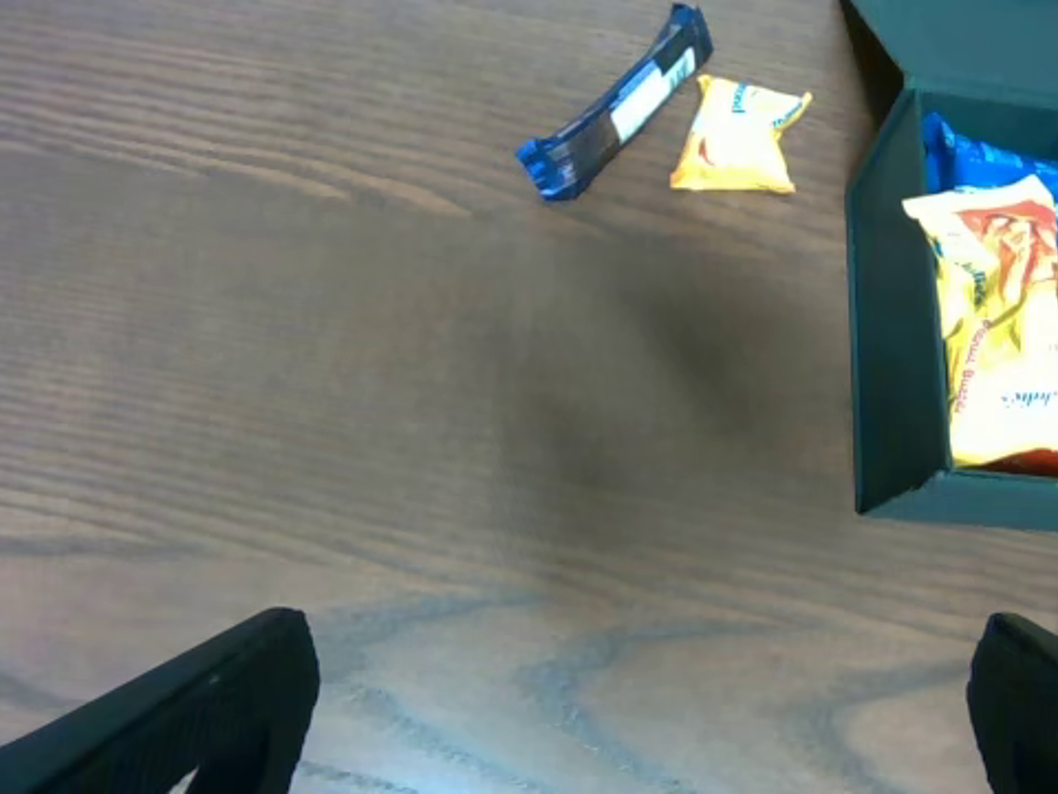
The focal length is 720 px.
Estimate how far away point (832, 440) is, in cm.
34.2
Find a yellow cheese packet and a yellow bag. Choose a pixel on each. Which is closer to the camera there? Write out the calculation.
Yellow cheese packet: at (732, 162), depth ~ 36.5 cm
Yellow bag: at (992, 228), depth ~ 29.4 cm
Comparison: 29.4 < 36.5
Closer to the camera: yellow bag
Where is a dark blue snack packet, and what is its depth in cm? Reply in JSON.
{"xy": [560, 157], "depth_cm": 35.5}
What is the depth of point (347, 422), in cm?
32.5
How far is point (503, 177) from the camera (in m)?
0.38
